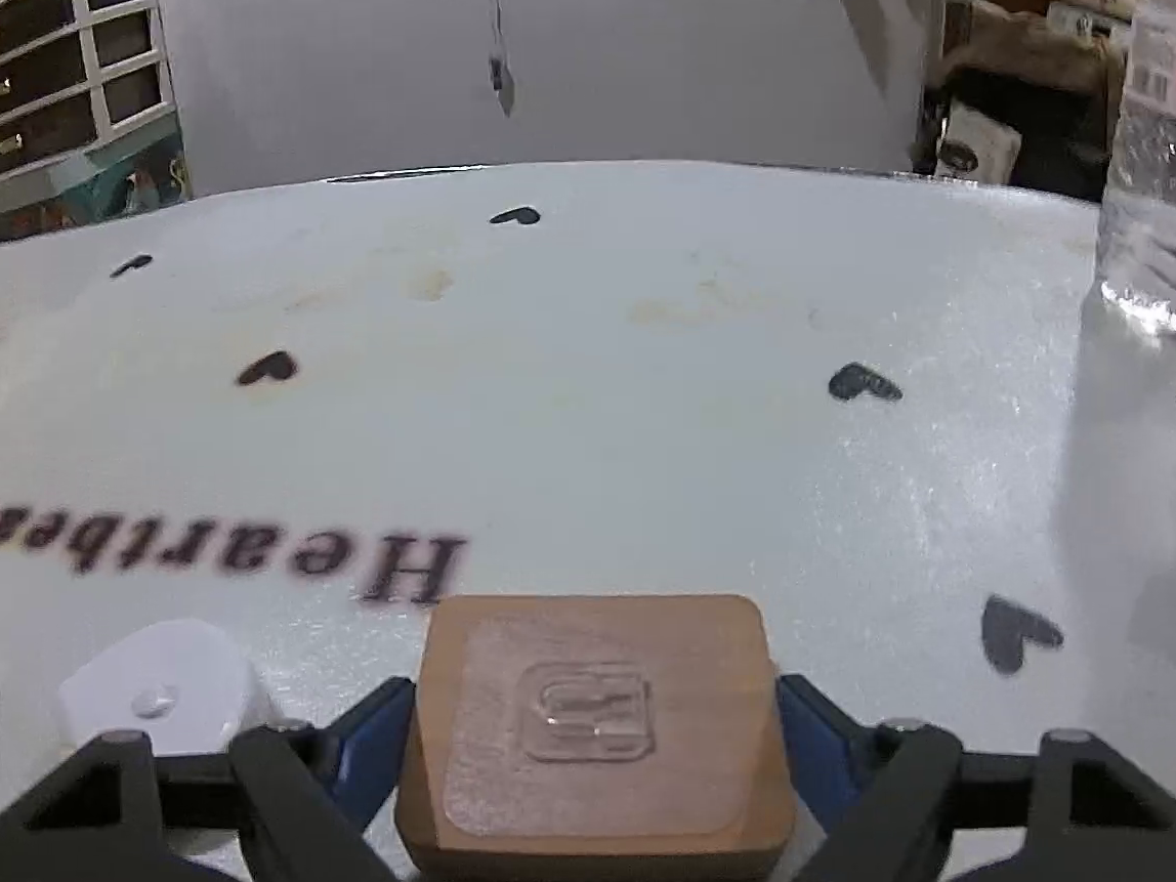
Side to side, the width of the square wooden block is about 2.4 inches.
